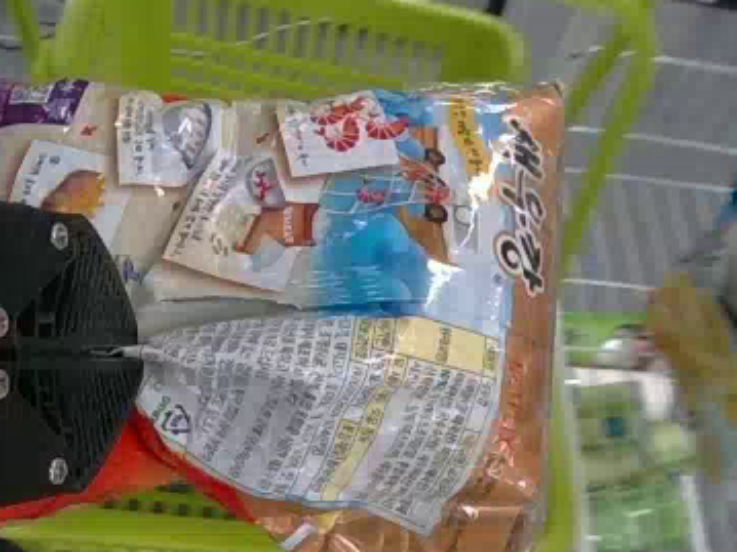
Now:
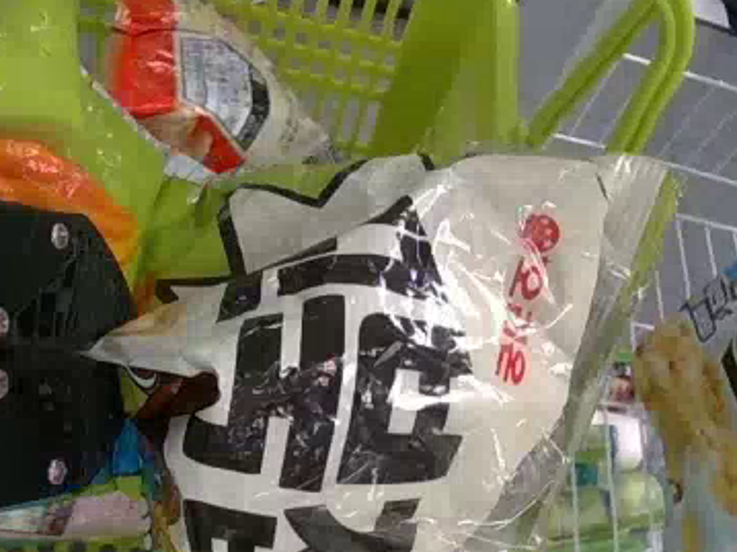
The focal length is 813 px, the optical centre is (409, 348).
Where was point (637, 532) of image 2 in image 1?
[670, 477]
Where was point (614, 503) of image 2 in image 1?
[646, 452]
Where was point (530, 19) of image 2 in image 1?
[521, 18]
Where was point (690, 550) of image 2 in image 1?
[711, 469]
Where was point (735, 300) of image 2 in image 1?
[723, 248]
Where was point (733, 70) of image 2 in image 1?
[723, 42]
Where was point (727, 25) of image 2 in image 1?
out of view
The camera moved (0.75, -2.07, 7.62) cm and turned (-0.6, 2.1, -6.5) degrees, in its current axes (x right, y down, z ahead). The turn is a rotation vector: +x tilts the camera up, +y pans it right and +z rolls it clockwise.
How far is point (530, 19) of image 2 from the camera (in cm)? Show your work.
Same point in image 1: (521, 18)
Lens distortion: small
Corrected for the turn = (521, 18) rotated by (0.6, -2.1, 6.5) degrees = (528, 23)
Parallax in y = 23 - 19 = 4 px, too small to triangulate
Depth by eye ~ 171.1 cm
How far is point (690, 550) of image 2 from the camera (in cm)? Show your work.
Same point in image 1: (711, 469)
Lens distortion: small
Corrected for the turn = (711, 469) rotated by (0.6, -2.1, 6.5) degrees = (662, 490)
Parallax in y = 490 - 550 = -60 px
Pixels from centre = 490 - 348 = 142 px
Depth = (focal length * move down - pixels from centre * move ahead) / parallax = (813 * (-2.07) - 142 * 7.62) / (-60) = (-1682.91 - 1082.04) / (-60) = -2764.95 / (-60) = 46.1 cm
